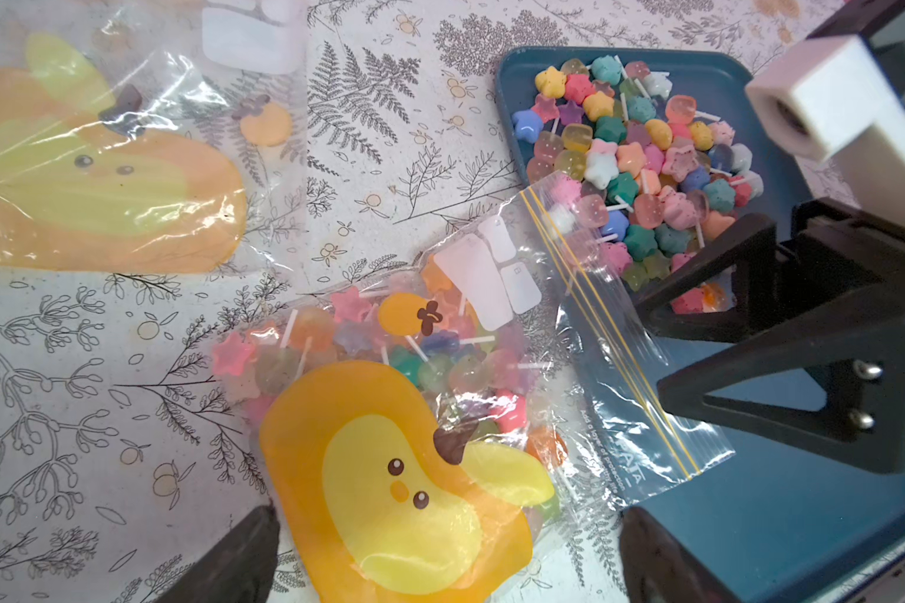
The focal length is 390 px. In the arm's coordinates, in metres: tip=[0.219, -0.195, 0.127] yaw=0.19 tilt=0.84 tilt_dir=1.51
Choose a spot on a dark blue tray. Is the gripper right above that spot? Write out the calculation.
Dark blue tray: pixel (783, 517)
Going straight down, the gripper lands at: (400, 485)
Offset right in the image ≈ 0.250 m
Offset up in the image ≈ -0.026 m
Image right, in the arm's axes = (cos(yaw), sin(yaw)) = (cos(0.19), sin(0.19)) = (0.982, 0.189)
Image up, in the arm's axes = (-sin(yaw), cos(yaw)) = (-0.189, 0.982)
Move = offset right · image right + offset up · image up = 0.250 · (0.982, 0.189) + (-0.026) · (-0.189, 0.982) = (0.250, 0.022) m
New position = tip + move = (0.219, -0.195) + (0.250, 0.022) = (0.469, -0.173) m
Length of the move = √(0.250² + 0.022²) = 0.251 m
Lined up (within 0.02 m)? 0.251 ≥ 0.02, so no
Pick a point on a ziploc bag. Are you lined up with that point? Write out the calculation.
Ziploc bag: pixel (103, 118)
Going straight down, the gripper lands at: (400, 485)
Offset right in the image ≈ -0.165 m
Offset up in the image ≈ 0.172 m
Image right, in the arm's axes = (cos(yaw), sin(yaw)) = (cos(0.19), sin(0.19)) = (0.982, 0.189)
Image up, in the arm's axes = (-sin(yaw), cos(yaw)) = (-0.189, 0.982)
Move = offset right · image right + offset up · image up = -0.165 · (0.982, 0.189) + 0.172 · (-0.189, 0.982) = (-0.195, 0.138) m
New position = tip + move = (0.219, -0.195) + (-0.195, 0.138) = (0.024, -0.057) m
Length of the move = √((-0.195)² + 0.138²) = 0.239 m
Lined up (within 0.02 m)? 0.239 ≥ 0.02, so no
